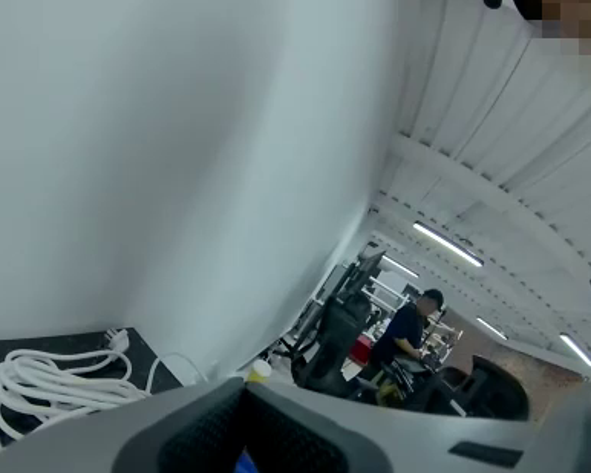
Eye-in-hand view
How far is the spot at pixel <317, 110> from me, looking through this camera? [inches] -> It's 40.6 inches away.
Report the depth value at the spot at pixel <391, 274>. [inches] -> Approximately 223.3 inches.
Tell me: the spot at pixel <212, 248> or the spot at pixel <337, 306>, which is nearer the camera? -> Pretty sure it's the spot at pixel <212, 248>.
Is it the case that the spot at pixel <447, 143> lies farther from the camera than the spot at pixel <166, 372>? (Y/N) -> Y
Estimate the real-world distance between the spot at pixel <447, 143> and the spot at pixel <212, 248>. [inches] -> Roughly 141.3 inches in a straight line.
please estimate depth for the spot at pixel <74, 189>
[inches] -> Estimated at 11.9 inches.
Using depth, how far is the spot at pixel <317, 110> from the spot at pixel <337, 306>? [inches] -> About 74.1 inches.
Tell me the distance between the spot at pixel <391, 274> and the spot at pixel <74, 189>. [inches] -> Around 241.4 inches, point to point.
